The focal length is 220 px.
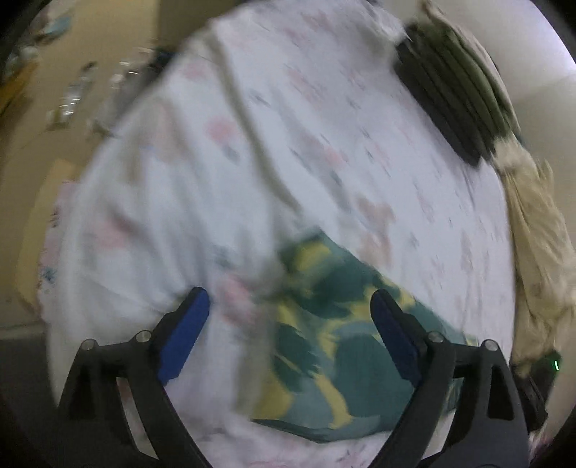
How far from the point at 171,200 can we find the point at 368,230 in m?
0.148

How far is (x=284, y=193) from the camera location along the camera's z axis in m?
0.147

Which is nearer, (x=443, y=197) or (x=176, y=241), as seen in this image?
(x=176, y=241)

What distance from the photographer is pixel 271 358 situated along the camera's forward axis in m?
0.120

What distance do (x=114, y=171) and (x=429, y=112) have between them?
0.486m

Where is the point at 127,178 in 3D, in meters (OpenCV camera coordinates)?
(-0.086, -0.029, 0.094)

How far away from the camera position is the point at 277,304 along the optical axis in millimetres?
131

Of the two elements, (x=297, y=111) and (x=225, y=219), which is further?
(x=297, y=111)

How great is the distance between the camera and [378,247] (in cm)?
17.9

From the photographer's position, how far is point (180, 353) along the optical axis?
2.86 inches

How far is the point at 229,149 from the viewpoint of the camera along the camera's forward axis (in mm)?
131

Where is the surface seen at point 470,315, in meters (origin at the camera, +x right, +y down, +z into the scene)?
(0.306, 0.140, 0.259)

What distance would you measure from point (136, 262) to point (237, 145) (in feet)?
0.306

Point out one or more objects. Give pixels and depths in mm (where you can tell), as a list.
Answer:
- crumpled cream blanket [540, 245]
- floral bedsheet [252, 162]: 138 mm

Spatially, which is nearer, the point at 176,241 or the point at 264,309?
the point at 176,241

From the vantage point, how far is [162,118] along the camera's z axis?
110 mm

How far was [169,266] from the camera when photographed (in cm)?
9.9

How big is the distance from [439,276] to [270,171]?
0.234 m
